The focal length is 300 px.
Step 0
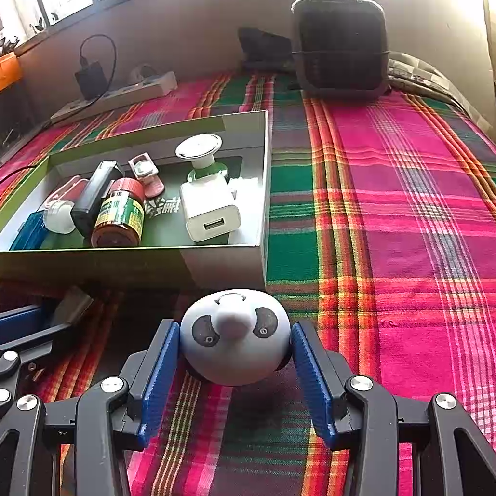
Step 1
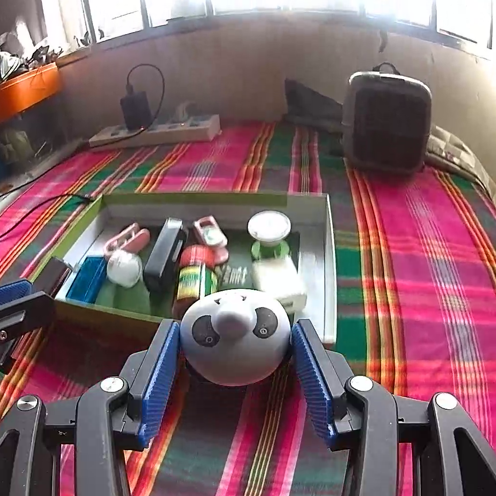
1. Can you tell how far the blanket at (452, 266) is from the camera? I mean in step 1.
22.6 cm or so.
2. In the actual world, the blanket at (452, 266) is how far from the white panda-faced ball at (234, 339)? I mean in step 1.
I'd say 23.8 cm.
